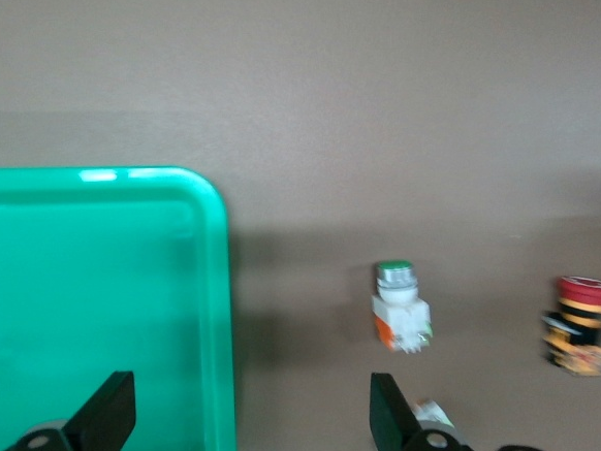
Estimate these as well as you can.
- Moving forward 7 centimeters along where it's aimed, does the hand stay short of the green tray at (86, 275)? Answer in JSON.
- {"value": true}
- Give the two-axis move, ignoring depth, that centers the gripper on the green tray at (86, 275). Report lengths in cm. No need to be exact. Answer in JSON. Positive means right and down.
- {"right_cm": -13, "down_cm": -2}
